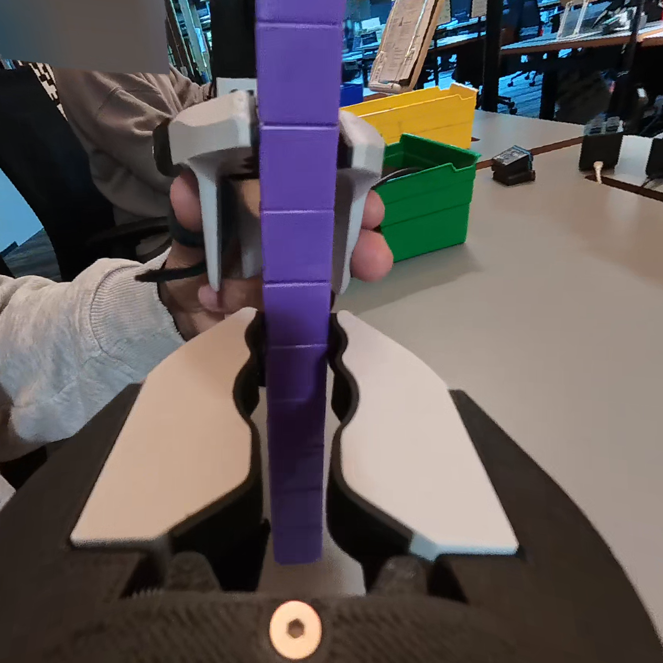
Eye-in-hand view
Operator: How far does point (x=348, y=166) lie from the point of view of this shot? No need to be exact.
Robot: ~11 centimetres
Operator: Quick one: point (x=452, y=630) or point (x=618, y=83), which is farther out from the camera?
Robot: Point (x=618, y=83)
Operator: Which is closer to where the photo was taken from, point (x=545, y=108) or point (x=163, y=143)?
Robot: Point (x=163, y=143)
Operator: Which of these is closer to the viewer: point (x=58, y=565) or point (x=211, y=218)?
Robot: Point (x=58, y=565)
Operator: Report the point-to-point distance between point (x=163, y=143) and point (x=618, y=83). No need to be exact.
Robot: ~249 centimetres
Operator: Please give distance of point (x=58, y=565) from point (x=545, y=108). No need to be exact.
Robot: ~377 centimetres
